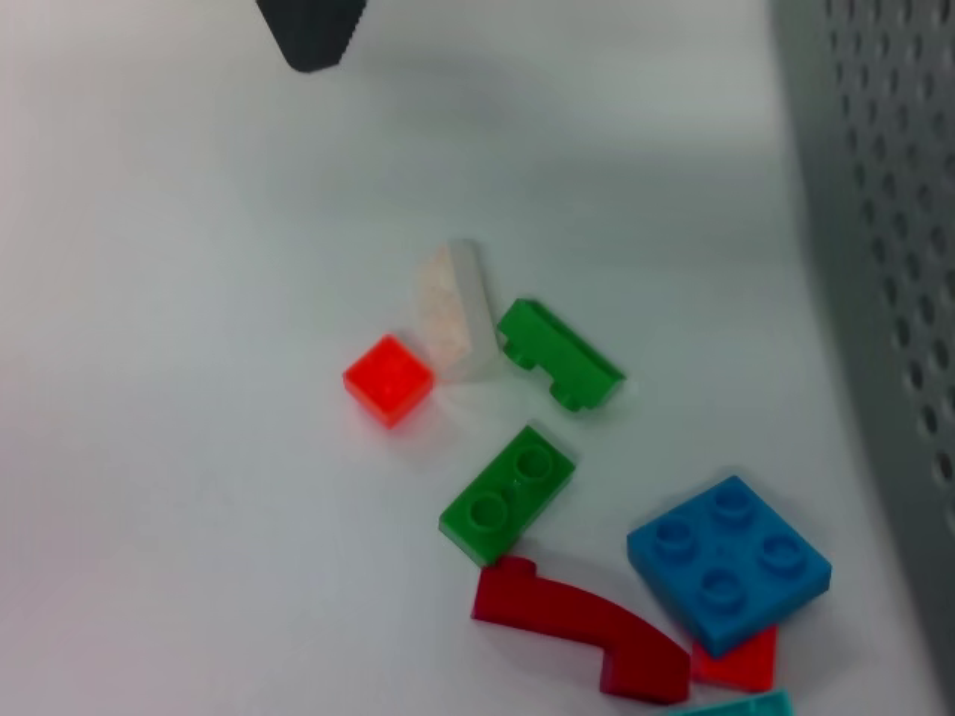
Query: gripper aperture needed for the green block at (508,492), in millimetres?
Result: About 16 mm, judging by the image.
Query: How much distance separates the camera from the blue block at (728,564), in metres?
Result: Roughly 0.199 m from the viewpoint.
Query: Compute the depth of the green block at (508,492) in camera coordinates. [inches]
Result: About 8.3 in from the camera.
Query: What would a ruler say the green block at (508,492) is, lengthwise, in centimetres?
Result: About 3.3 cm, I think.
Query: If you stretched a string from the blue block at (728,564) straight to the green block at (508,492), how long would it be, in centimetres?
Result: That's roughly 5.1 cm.
